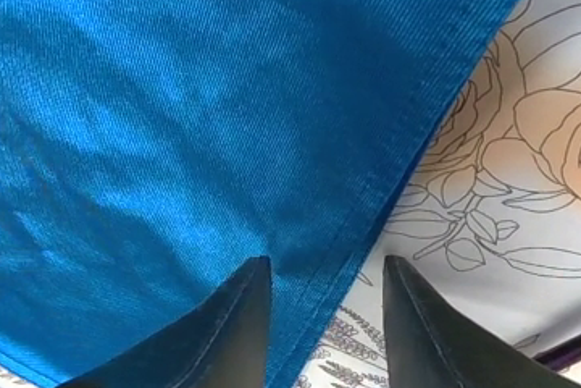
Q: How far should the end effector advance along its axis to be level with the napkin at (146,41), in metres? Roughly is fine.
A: 0.03
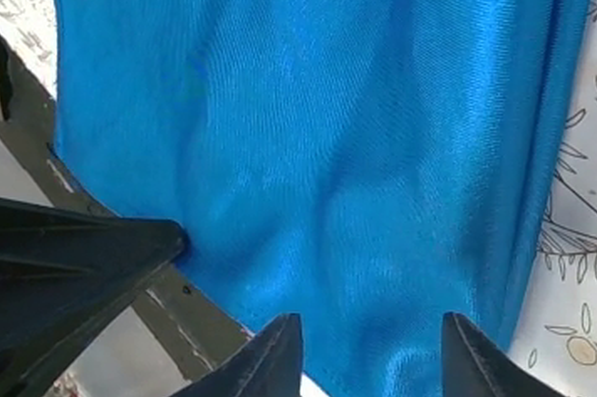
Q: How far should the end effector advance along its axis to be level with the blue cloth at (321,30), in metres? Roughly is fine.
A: 0.08
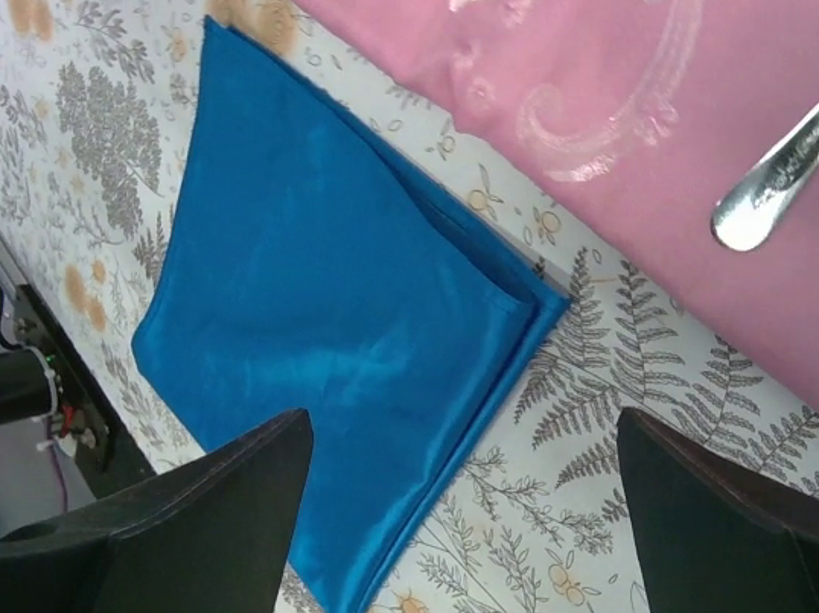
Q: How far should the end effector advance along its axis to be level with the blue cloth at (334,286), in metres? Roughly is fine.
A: 0.13
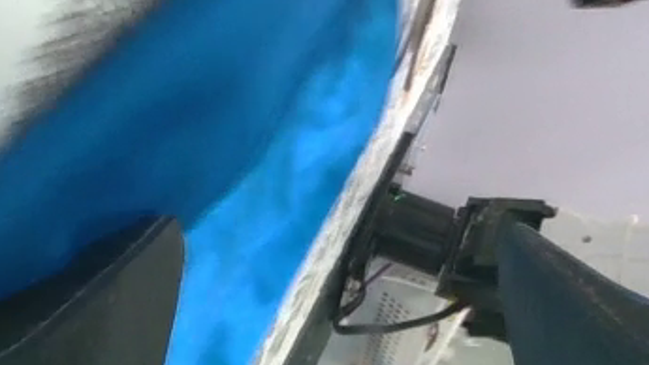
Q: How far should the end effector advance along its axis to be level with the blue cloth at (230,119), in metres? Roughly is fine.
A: 0.02
